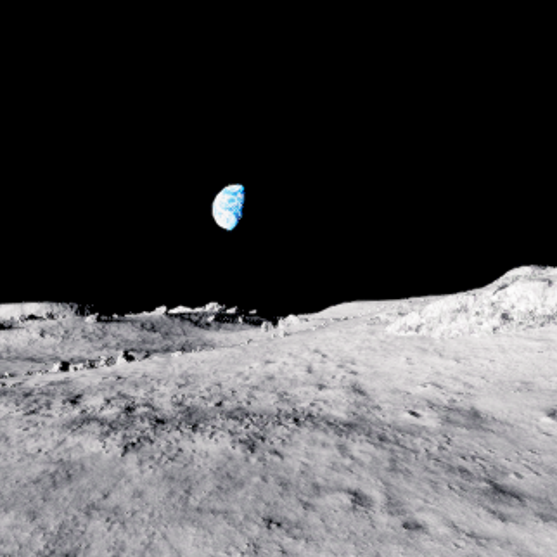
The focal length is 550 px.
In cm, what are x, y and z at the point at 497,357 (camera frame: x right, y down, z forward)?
(1010, 370, 2450)

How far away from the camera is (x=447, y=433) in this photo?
53.0 ft

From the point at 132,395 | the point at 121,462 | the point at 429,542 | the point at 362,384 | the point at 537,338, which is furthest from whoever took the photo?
the point at 132,395

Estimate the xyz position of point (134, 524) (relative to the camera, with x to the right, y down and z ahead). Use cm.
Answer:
(-291, 511, 1160)

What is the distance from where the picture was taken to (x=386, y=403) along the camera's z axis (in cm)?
2010

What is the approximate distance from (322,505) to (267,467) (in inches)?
113

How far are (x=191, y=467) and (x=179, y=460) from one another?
2.59 ft

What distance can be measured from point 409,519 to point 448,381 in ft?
38.6

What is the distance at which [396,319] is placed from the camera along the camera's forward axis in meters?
38.0

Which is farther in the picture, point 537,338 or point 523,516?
point 537,338

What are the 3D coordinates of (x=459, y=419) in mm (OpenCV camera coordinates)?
(5902, 4631, 17372)

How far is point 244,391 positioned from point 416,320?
12.9 meters

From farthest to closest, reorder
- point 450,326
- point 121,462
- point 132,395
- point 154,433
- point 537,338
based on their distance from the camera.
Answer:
point 450,326, point 132,395, point 537,338, point 154,433, point 121,462

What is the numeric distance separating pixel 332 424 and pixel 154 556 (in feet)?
29.1

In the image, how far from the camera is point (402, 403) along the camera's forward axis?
19.9 metres

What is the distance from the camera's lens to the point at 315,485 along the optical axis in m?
13.4

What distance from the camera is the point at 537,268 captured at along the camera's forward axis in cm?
4826

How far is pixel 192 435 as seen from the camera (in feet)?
59.8

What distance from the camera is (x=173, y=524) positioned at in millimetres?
11520

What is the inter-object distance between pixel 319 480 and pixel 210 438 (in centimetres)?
511

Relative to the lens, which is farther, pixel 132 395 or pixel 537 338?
pixel 132 395

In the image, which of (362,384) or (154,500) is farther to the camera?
(362,384)

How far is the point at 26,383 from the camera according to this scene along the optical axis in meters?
41.1
